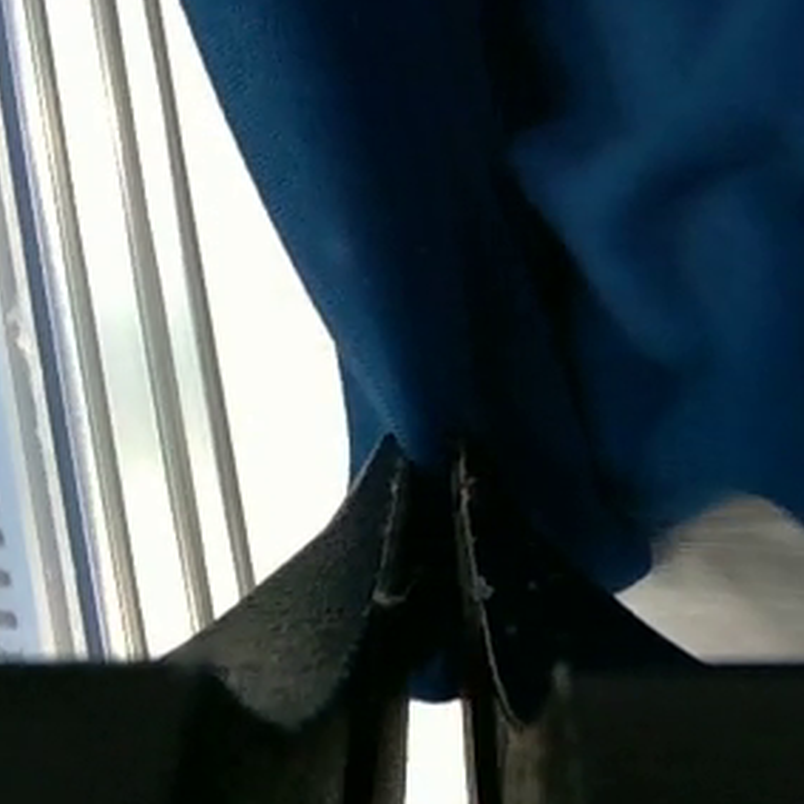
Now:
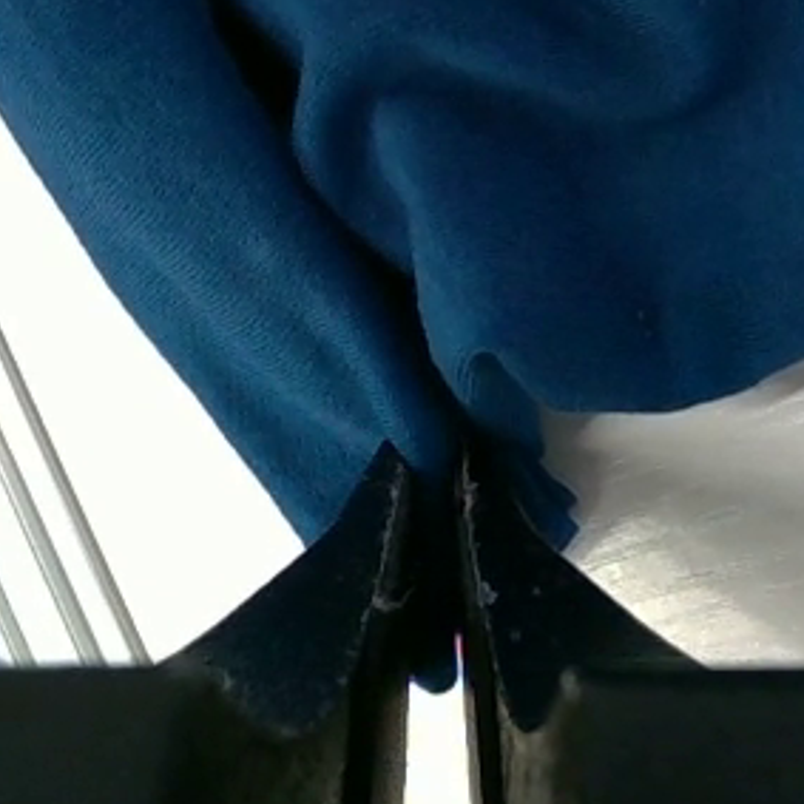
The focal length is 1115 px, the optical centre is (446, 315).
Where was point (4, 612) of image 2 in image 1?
[110, 471]
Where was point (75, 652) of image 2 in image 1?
[176, 539]
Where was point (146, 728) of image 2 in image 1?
on the gripper
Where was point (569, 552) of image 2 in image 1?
on the gripper
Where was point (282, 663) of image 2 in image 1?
on the gripper
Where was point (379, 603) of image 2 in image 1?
on the gripper
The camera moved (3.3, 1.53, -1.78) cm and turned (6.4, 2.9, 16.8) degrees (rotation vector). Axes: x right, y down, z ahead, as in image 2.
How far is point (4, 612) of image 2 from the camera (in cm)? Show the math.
In image 1: (110, 471)
Lens distortion: small
Without the rotation = (110, 471) rotated by (-6.4, -2.9, -16.8) degrees = (119, 706)
Parallax in x = 119 − 4 = 115 px
Pixels from centre = 119 − 446 = -327 px
Depth = (focal length × move right − pixels from centre × move ahead) ÷ parallax = (1115 × 3.3 − (-327) × (-1.78)) ÷ 115 = (3679.5 − 582.06) ÷ 115 = 3097.44 ÷ 115 = 26.9 cm
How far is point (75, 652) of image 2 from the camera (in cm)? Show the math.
In image 1: (176, 539)
Lens distortion: small
Without the rotation = (176, 539) rotated by (-6.4, -2.9, -16.8) degrees = (205, 755)
Parallax in x = 205 − 75 = 130 px
Pixels from centre = 205 − 446 = -241 px
Depth = (focal length × move right − pixels from centre × move ahead) ÷ parallax = (1115 × 3.3 − (-241) × (-1.78)) ÷ 130 = (3679.5 − 428.98) ÷ 130 = 3250.52 ÷ 130 = 25.0 cm
